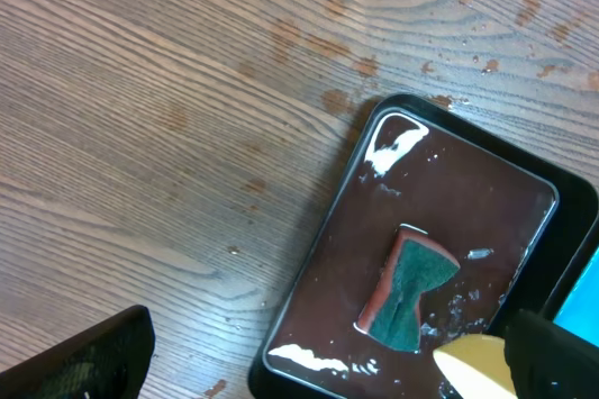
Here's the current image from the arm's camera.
The sponge at pixel (x=420, y=268): nearer than 11 centimetres to the end effector's fingertips?
Answer: no
